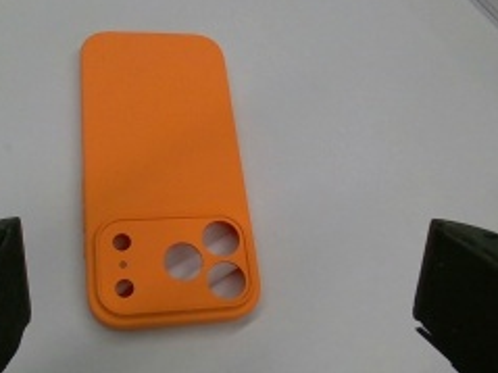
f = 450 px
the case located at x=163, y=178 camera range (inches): 8.3
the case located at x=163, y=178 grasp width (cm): 7.5
